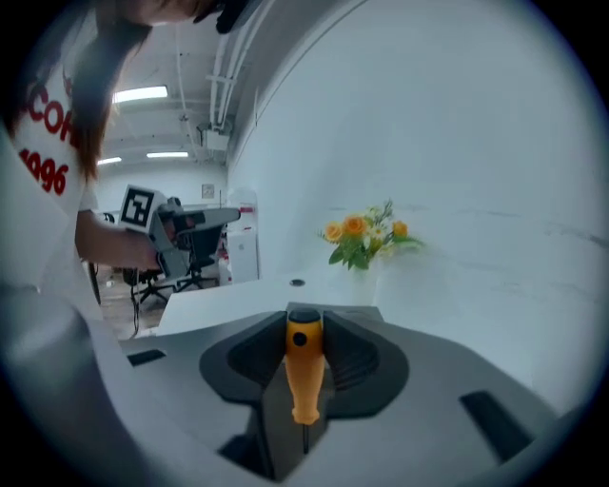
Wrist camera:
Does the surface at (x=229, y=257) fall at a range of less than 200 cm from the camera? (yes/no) Yes.
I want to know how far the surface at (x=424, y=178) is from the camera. Roughly 24.2 cm.
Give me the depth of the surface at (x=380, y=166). Roughly 32.6 cm.
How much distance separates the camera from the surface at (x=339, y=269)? Roughly 49.3 cm.
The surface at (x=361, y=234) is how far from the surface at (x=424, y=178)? Roughly 20.1 cm.
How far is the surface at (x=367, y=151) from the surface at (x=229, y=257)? Roughly 127.9 cm.
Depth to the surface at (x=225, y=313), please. Roughly 34.8 cm.
